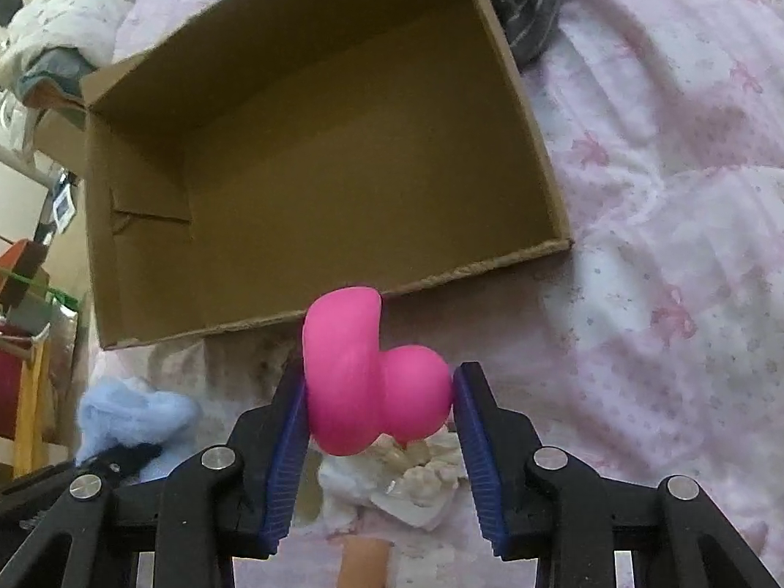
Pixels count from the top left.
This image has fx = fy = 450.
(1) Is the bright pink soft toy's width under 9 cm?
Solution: yep
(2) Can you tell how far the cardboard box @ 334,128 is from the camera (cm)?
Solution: In this image, the depth of the cardboard box @ 334,128 is roughly 29.7 cm.
